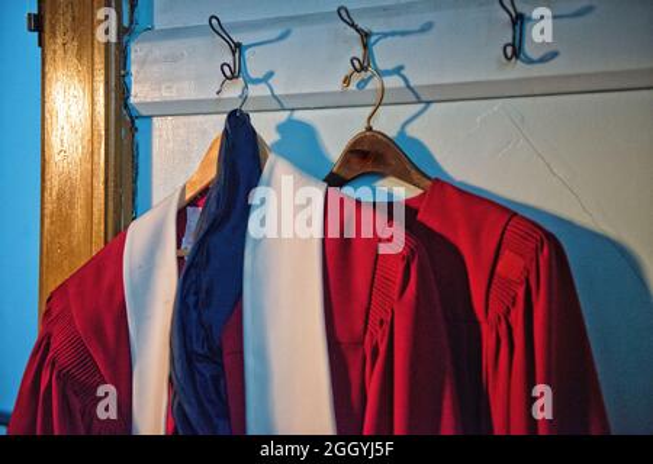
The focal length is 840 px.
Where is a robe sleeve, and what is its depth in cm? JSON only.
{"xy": [540, 342], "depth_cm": 97.9}
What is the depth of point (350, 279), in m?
1.06
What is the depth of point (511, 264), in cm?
101.1
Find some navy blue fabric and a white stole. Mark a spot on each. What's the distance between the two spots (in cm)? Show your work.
Navy blue fabric: at (212, 287), depth: about 109.2 cm
White stole: at (286, 313), depth: about 107.2 cm
Offset across the image: about 10.2 cm
Depth offset = 109.2 - 107.2 = 2.0 cm
Total distance = sqrt(offset across the image^2 + depth offset^2) = sqrt(10.2^2 + 2.0^2) = 10.4 cm
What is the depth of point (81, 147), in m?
1.28
